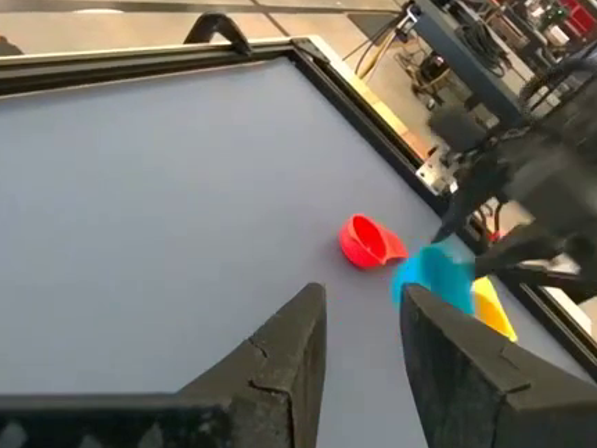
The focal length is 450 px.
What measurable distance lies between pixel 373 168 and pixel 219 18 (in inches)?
11.73

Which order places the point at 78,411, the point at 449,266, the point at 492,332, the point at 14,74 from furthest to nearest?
the point at 14,74 → the point at 449,266 → the point at 492,332 → the point at 78,411

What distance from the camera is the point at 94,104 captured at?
1.392 feet

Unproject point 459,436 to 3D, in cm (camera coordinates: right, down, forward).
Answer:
(2.6, 3.4, 7.1)

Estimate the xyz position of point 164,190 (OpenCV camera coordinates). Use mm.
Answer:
(-120, -30, 410)

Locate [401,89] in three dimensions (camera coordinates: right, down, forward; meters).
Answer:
(0.861, -1.125, 3.706)

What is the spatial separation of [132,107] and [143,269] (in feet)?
0.613

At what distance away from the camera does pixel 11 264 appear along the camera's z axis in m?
0.298

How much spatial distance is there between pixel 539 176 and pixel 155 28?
2339mm

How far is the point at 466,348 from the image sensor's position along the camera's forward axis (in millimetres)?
70

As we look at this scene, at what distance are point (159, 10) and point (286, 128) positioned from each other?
216.0 centimetres

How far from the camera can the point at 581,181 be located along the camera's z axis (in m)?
0.265

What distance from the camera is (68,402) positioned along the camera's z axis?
0.118 ft

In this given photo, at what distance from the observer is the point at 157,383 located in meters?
0.303

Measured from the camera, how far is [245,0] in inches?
121.65

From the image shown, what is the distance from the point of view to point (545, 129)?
317 millimetres

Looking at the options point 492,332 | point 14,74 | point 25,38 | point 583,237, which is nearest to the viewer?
point 492,332

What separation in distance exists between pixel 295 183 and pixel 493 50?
71.7 cm

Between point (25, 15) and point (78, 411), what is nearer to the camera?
point (78, 411)

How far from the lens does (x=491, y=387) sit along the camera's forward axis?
0.060 metres

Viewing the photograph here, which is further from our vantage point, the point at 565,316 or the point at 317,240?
the point at 565,316

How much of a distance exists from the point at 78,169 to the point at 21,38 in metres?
1.706

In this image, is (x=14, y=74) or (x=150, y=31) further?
(x=150, y=31)
